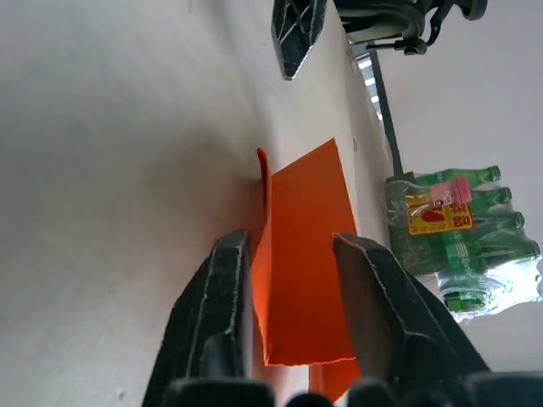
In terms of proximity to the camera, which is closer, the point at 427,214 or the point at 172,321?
the point at 172,321

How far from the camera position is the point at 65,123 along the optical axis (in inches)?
3.54

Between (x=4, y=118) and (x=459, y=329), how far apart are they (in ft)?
0.357

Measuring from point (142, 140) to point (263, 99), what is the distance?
0.117m

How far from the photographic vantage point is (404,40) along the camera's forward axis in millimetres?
675

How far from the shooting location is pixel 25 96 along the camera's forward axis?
82mm

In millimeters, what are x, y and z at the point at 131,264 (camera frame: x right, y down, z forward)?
(-42, 19, 99)

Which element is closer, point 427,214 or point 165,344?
point 165,344

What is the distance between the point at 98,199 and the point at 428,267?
0.448 meters

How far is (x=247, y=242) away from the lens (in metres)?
0.097

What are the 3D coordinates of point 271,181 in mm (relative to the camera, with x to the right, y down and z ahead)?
(0, -11, 180)

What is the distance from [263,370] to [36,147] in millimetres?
113

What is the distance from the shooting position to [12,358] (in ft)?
0.230

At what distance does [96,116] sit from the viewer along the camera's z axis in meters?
0.099

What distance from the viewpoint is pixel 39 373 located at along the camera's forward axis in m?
0.074

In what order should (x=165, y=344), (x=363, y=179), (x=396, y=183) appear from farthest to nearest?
1. (x=396, y=183)
2. (x=363, y=179)
3. (x=165, y=344)

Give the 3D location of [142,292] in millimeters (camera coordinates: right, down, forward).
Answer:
(-40, 27, 101)

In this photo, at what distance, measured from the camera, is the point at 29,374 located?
0.236ft

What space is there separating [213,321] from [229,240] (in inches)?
1.37

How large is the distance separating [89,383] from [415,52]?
79.1cm

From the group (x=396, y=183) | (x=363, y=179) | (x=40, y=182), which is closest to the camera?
(x=40, y=182)

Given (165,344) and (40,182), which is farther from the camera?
(40,182)

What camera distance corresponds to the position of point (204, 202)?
138mm
